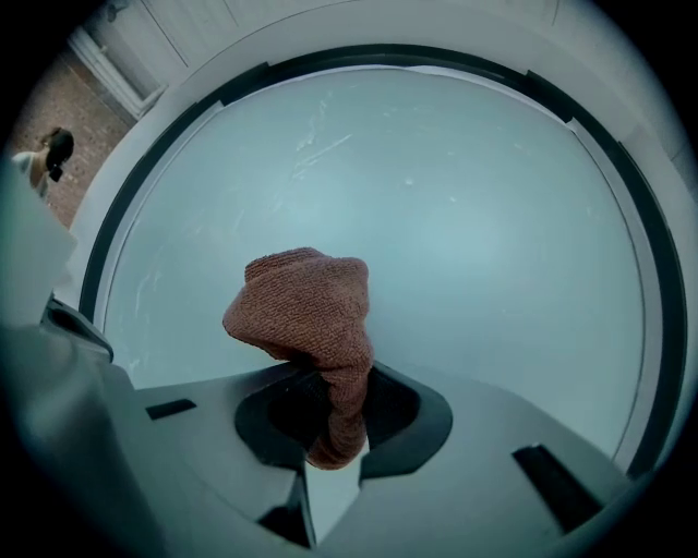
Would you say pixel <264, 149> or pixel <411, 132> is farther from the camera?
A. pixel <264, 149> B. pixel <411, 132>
A
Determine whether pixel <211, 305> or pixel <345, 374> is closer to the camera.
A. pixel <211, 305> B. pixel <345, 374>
B
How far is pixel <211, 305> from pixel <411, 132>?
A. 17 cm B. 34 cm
B
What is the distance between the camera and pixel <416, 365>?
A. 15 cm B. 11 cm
B
